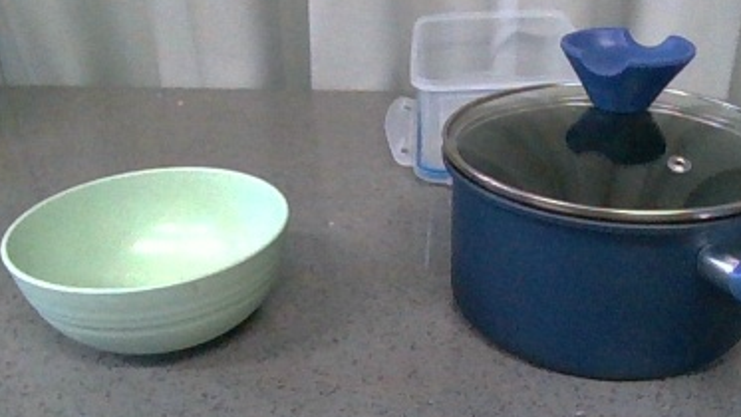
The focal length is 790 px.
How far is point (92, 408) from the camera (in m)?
0.35
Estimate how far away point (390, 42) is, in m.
0.74
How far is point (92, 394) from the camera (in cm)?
36.4
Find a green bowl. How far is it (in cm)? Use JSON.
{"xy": [140, 261], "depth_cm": 44.0}
